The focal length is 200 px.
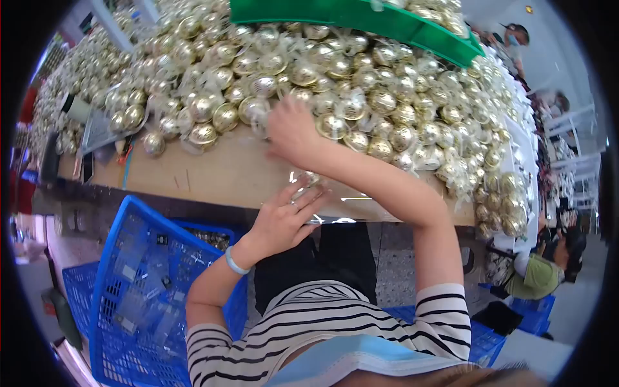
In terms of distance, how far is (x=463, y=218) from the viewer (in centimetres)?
44.3

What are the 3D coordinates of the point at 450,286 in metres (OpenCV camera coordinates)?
(0.188, 0.124, 0.199)

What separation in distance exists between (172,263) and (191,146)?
659 mm

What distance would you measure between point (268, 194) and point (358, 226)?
33.0 cm

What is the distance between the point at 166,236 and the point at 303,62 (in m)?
0.829

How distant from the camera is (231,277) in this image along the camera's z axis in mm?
324

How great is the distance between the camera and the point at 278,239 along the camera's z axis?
32.0cm

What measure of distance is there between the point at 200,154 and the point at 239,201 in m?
0.137

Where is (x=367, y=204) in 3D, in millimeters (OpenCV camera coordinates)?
(118, 21, 408)

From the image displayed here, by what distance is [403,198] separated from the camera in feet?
0.843

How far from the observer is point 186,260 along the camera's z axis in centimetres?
79.5

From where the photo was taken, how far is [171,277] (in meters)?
0.670

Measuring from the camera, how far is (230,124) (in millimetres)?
355

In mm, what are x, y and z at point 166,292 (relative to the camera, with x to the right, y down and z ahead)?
(-646, 430, 616)

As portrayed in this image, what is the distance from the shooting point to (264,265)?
0.644 m

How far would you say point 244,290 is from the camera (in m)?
0.356
